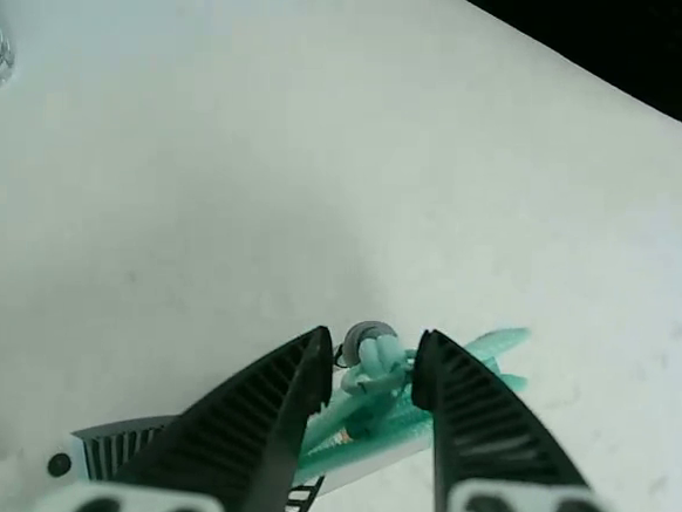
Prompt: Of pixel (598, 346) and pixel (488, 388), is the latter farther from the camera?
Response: no

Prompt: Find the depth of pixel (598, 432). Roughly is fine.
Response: 33 cm

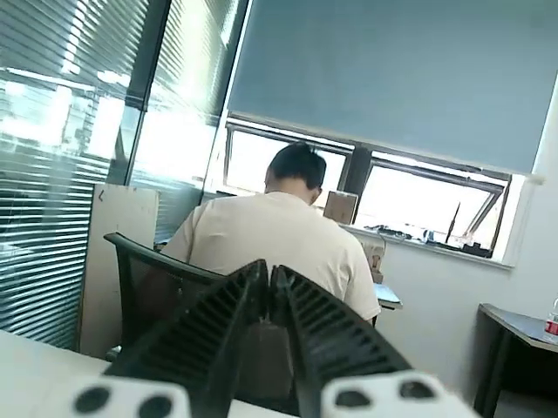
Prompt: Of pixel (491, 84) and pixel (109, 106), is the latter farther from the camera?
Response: no

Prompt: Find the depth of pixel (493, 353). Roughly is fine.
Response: 227 cm

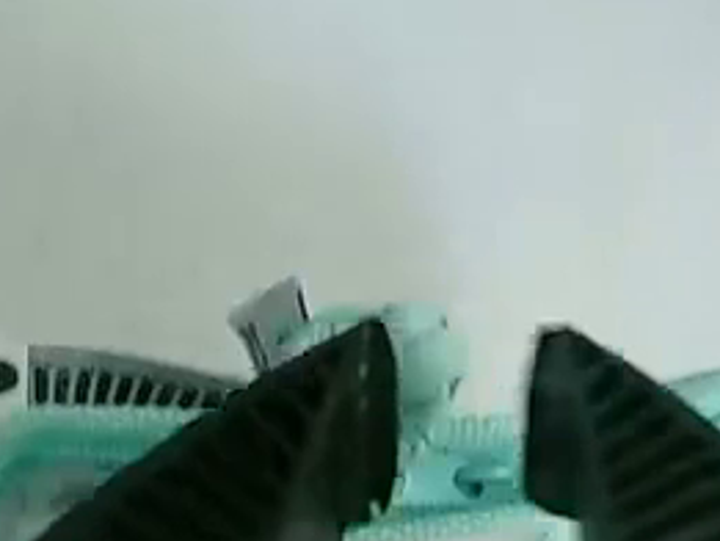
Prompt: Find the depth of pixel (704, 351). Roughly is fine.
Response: 41 cm

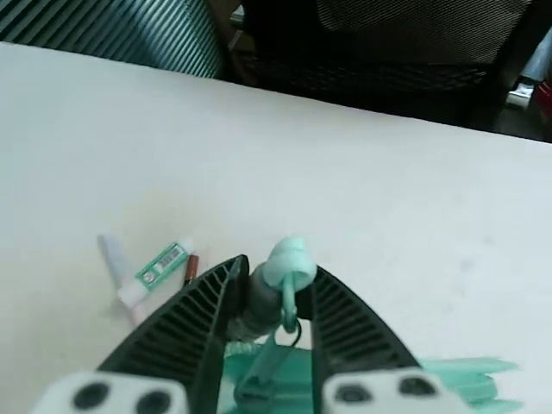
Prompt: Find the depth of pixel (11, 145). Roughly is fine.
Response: 39 cm

